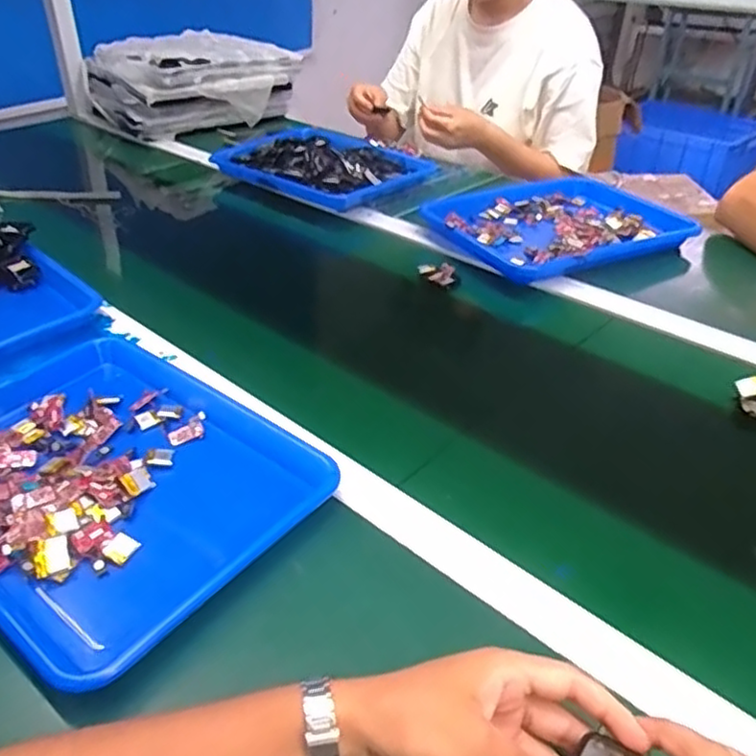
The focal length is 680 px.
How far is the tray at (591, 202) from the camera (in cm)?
96.9
